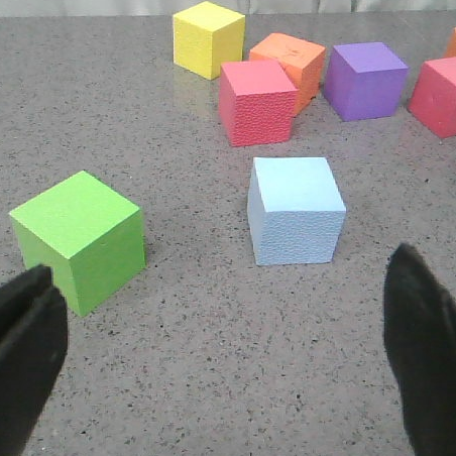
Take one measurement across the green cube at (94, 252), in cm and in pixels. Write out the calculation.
Physical span ≈ 8.4 cm
Endpoints: (46, 191), (121, 286)
Span in pixels = sqrt((121 - 46)^2 + (286 - 191)^2) = 121 px
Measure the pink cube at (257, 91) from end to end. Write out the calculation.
Physical span ≈ 8.2 cm
Endpoints: (256, 60), (260, 143)
Span in pixels = sqrt((260 - 256)^2 + (143 - 60)^2) = 83 px
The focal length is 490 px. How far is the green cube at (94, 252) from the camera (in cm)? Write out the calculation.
Depth = focal length * physical span / span in pixels = 490 * 8.4 / 121 = 34.0 cm
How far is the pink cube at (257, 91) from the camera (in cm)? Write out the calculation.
Depth = focal length * physical span / span in pixels = 490 * 8.2 / 83 = 48.4 cm
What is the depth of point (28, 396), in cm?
8.6
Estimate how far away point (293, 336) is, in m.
0.340
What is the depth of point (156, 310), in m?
0.347
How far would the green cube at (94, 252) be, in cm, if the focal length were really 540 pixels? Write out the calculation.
Depth = focal length * physical span / span in pixels = 540 * 8.4 / 121 = 37.5 cm
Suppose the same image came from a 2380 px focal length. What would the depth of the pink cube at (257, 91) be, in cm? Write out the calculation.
Depth = focal length * physical span / span in pixels = 2380 * 8.2 / 83 = 235.1 cm
